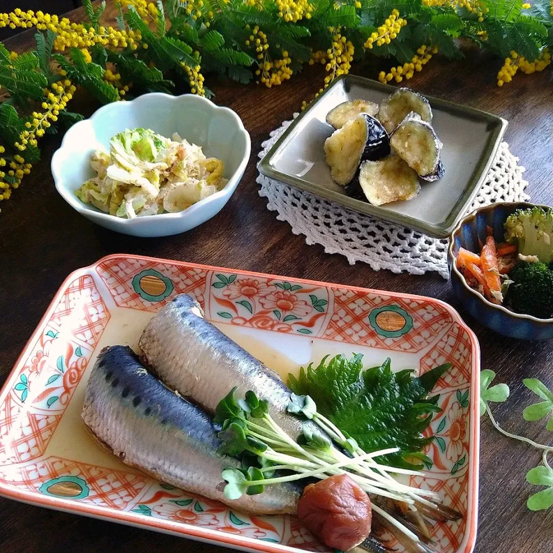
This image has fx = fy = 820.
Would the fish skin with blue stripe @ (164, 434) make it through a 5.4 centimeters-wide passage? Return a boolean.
True
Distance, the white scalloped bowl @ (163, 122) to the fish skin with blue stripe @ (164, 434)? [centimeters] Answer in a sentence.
The fish skin with blue stripe @ (164, 434) lies at a distance from the white scalloped bowl @ (163, 122) of about 23.0 centimeters.
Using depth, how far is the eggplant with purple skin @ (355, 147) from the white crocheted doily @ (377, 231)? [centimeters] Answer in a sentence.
From the eggplant with purple skin @ (355, 147) to the white crocheted doily @ (377, 231) it is 5.5 centimeters.
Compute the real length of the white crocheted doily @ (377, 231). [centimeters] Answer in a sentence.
The physical length of the white crocheted doily @ (377, 231) comes to roughly 15.6 centimeters.
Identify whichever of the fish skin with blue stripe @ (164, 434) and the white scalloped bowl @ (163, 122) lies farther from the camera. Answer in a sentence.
Of the fish skin with blue stripe @ (164, 434) and the white scalloped bowl @ (163, 122), the one farther from the camera is the white scalloped bowl.
